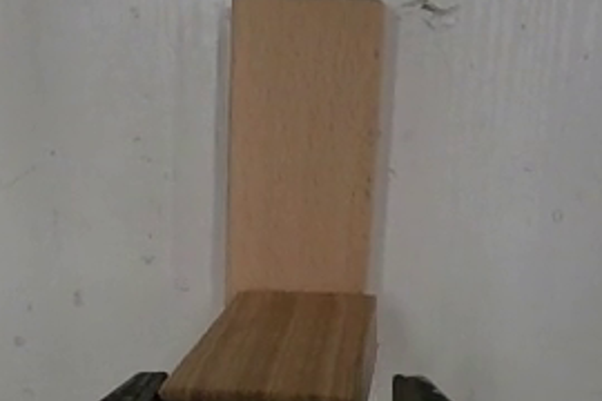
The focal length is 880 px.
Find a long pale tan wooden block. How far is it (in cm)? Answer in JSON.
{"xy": [306, 54], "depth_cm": 17.3}
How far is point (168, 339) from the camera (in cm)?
20.8
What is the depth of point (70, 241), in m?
0.205
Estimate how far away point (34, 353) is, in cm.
21.4
